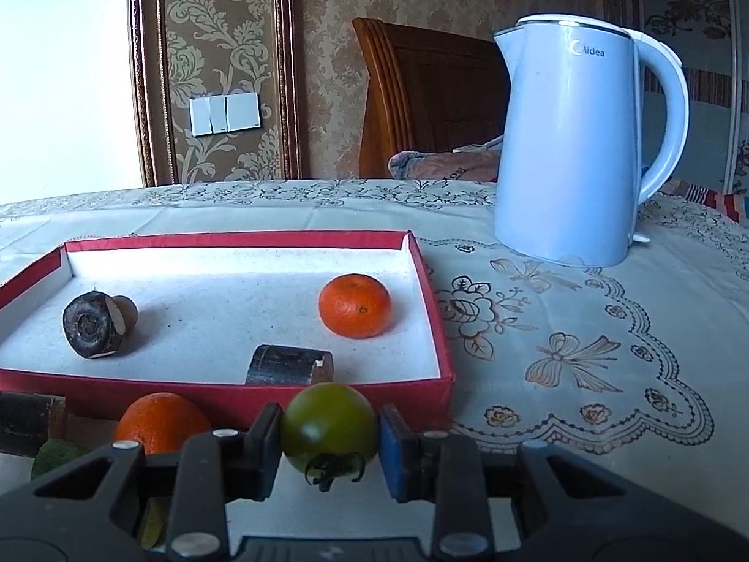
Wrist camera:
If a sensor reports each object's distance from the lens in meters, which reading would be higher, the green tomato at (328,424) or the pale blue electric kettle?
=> the pale blue electric kettle
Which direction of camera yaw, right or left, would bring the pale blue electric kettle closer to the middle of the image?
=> right
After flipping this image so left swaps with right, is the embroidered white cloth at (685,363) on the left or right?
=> left
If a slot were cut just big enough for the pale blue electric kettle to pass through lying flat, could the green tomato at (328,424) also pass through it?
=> yes
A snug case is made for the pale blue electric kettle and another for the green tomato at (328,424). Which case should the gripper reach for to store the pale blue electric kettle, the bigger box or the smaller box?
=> the bigger box
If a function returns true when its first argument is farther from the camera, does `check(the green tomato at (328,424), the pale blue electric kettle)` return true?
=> no
